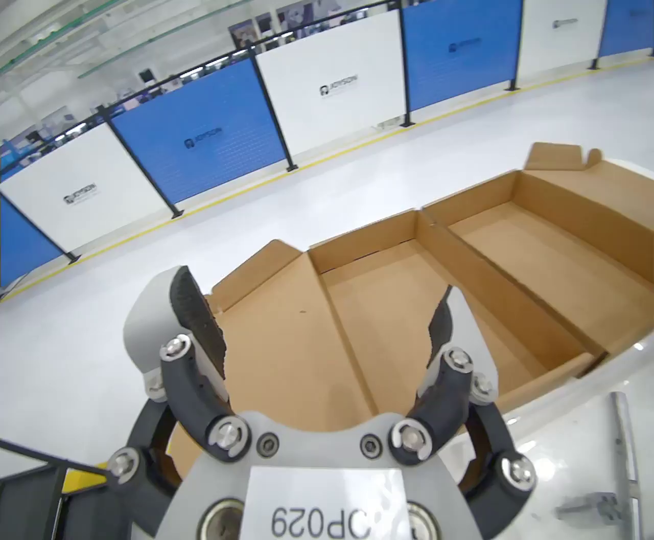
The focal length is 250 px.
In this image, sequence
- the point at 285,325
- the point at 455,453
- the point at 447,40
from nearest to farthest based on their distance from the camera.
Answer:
the point at 455,453 → the point at 285,325 → the point at 447,40

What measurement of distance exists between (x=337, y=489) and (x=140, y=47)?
4605mm

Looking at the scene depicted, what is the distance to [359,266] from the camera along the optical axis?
46.3 centimetres

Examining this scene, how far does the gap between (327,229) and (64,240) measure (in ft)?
8.664

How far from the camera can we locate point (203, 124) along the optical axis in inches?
77.15

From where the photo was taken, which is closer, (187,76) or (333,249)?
(333,249)

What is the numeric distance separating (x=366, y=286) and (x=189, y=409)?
14.86 inches

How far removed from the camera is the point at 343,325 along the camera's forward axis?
37.9 centimetres

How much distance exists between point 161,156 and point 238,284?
7.410ft

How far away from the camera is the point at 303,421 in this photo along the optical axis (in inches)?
9.65

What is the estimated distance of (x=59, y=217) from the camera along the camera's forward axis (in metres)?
2.112

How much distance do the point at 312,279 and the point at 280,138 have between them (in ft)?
7.292

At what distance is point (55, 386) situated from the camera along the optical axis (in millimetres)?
1254

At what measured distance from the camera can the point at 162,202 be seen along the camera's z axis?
7.515ft

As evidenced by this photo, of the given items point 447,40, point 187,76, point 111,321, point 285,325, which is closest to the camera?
point 285,325

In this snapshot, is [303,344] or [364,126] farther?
[364,126]

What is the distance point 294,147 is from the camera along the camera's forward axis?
2285mm

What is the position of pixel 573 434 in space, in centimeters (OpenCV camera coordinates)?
(25.5, 15.9, 21.7)

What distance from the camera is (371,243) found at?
0.463 m

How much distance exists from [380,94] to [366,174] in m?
0.938

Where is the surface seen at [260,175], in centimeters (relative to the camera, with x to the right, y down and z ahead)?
(-56.2, -98.2, 238.9)

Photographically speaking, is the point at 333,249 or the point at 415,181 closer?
the point at 333,249

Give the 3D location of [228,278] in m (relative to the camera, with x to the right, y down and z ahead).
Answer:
(-0.153, 0.006, 0.414)
